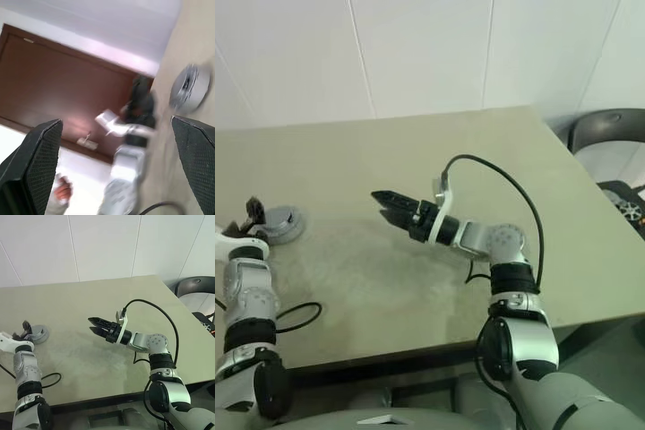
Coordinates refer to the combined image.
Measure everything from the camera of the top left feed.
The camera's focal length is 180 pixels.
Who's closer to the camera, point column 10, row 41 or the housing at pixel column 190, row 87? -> housing at pixel column 190, row 87
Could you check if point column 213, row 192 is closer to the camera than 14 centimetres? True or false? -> True
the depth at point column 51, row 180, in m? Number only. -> 0.081
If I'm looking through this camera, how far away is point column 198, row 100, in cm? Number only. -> 28.9
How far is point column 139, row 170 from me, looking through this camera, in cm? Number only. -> 30.7
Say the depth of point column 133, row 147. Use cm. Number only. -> 32.7
